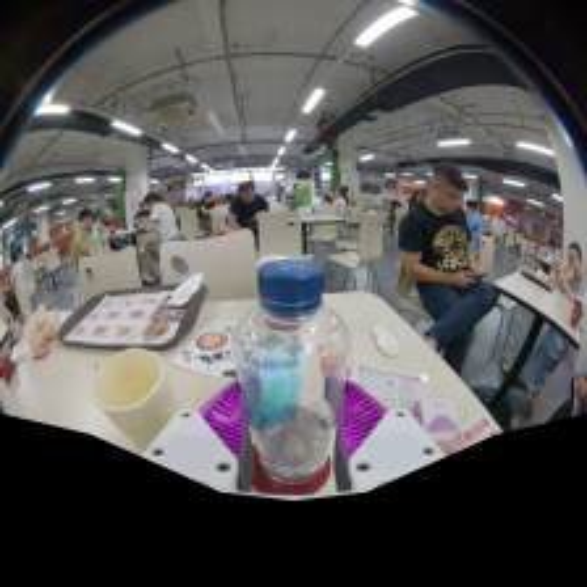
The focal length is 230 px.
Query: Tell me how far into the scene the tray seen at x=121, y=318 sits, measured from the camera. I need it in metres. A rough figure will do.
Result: 0.43 m
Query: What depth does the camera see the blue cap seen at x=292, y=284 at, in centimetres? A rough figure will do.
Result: 8 cm
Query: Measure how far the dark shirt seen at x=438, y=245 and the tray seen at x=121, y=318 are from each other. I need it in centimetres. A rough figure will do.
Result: 128 cm
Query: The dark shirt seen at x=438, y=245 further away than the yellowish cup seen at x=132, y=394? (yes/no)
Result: Yes
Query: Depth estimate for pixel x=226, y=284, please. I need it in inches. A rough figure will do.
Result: 30 in
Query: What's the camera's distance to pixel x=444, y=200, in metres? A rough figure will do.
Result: 0.88 m
